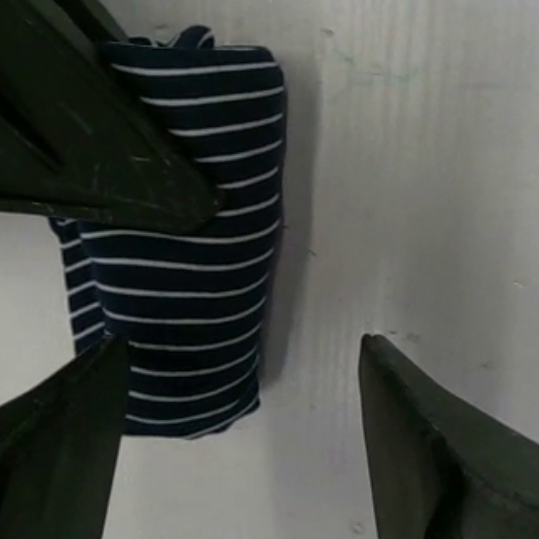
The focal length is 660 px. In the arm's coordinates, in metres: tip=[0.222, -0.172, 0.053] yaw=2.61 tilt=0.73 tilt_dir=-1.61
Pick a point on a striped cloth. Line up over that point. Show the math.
Striped cloth: at (184, 298)
Spot straight below the gripper: (311, 291)
Error right in the image ≈ -0.021 m
Error up in the image ≈ 0.005 m
Image right, in the arm's axes = (cos(yaw), sin(yaw)) = (cos(2.61), sin(2.61)) = (-0.862, 0.507)
Image up, in the arm's axes = (-sin(yaw), cos(yaw)) = (-0.507, -0.862)
Move = error right * image right + error up * image up = -0.021 * (-0.862, 0.507) + 0.005 * (-0.507, -0.862) = (0.016, -0.015) m
Goal = tip + move = (0.222, -0.172) + (0.016, -0.015) = (0.238, -0.187) m
Length of the move = sqrt(0.016^2 + (-0.015)^2) = 0.022 m
Already lined up (within 0.02 m)? 0.022 >= 0.02, so no
